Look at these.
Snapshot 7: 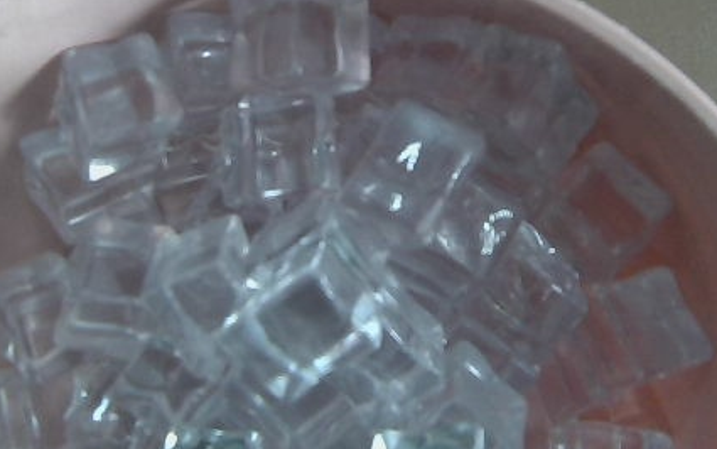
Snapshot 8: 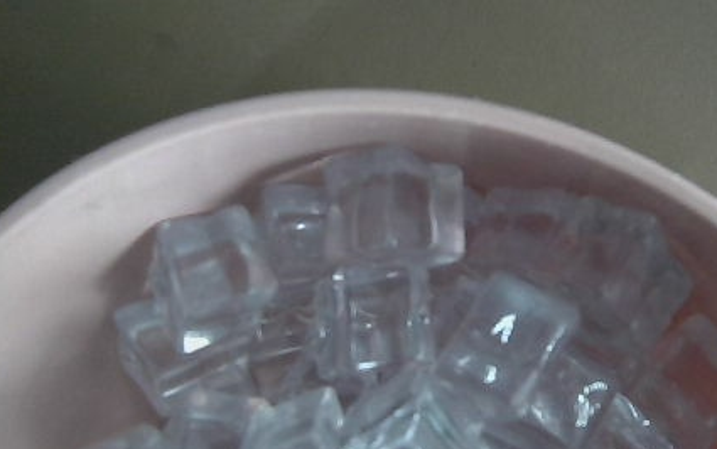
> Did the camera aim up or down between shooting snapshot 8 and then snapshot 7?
Down.
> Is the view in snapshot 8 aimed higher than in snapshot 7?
Yes.
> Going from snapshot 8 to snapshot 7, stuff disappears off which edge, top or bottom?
Top.
